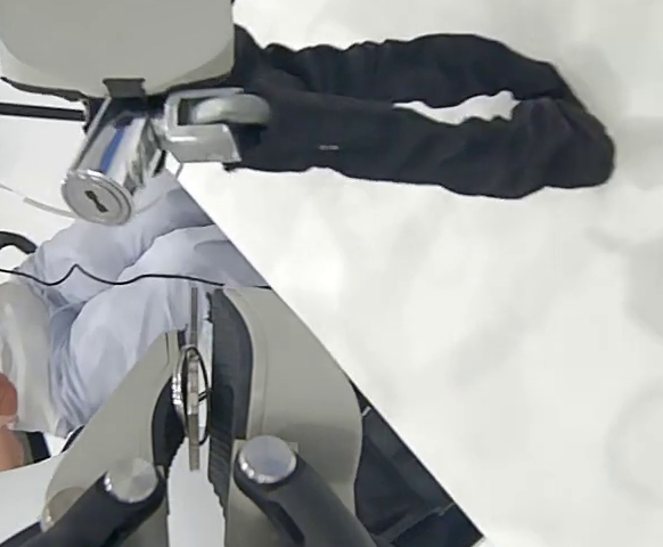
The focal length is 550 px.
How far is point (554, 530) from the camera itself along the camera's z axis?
340 mm

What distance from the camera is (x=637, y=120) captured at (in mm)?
304

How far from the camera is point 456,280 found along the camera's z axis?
0.375 meters

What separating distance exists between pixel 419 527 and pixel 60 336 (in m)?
0.654

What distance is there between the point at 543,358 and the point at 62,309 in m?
0.815

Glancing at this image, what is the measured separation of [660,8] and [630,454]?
0.732 ft

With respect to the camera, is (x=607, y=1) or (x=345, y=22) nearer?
(x=607, y=1)

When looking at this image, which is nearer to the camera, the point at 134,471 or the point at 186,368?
the point at 134,471

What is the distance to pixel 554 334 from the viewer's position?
1.105ft

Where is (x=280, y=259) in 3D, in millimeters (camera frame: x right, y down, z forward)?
(-47, -13, 481)

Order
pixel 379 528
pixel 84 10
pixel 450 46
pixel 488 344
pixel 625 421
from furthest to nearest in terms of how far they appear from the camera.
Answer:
pixel 379 528, pixel 488 344, pixel 625 421, pixel 450 46, pixel 84 10

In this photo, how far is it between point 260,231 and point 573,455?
0.298m

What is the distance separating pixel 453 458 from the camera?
0.383 meters

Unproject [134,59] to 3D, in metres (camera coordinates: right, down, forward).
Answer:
(-0.046, -0.050, 0.124)

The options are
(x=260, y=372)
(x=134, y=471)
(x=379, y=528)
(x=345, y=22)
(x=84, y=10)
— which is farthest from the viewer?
(x=379, y=528)

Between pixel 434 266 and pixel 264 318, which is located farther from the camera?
pixel 434 266

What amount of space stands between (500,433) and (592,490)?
5.9 centimetres

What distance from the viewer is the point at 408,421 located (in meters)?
0.405

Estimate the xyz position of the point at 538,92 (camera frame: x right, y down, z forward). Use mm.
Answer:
(104, -93, 311)

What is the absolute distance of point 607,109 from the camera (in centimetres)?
31.2

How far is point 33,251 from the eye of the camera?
1006mm

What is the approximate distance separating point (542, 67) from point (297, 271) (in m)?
0.233

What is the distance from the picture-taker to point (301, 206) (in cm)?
46.0
